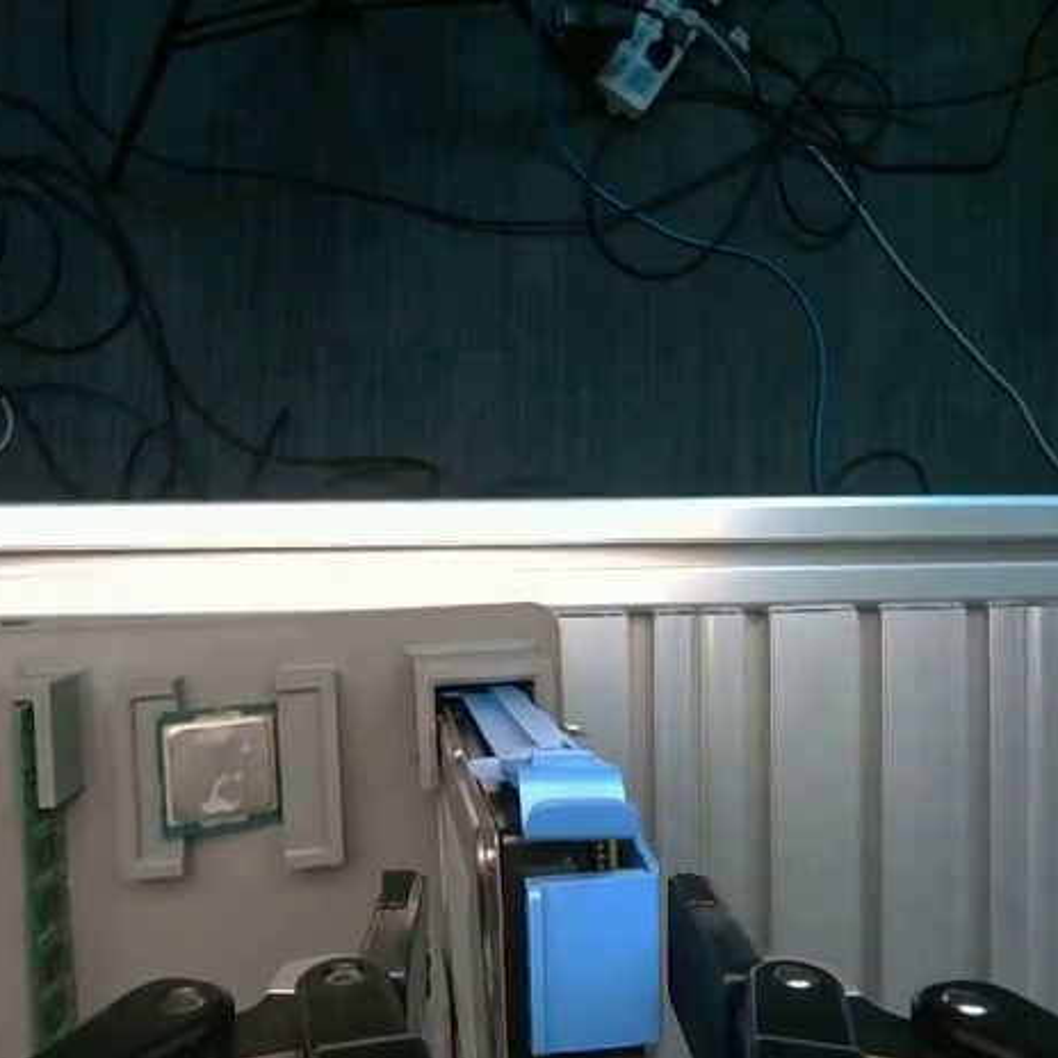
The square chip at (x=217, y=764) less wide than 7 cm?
yes

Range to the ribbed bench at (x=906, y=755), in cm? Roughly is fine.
It's roughly 31 cm from the lens.

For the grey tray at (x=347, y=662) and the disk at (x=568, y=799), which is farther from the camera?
The grey tray is farther.

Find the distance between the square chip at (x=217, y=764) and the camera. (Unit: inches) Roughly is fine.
Estimated at 11 in.

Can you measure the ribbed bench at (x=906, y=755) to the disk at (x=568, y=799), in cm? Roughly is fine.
About 22 cm, straight-line.

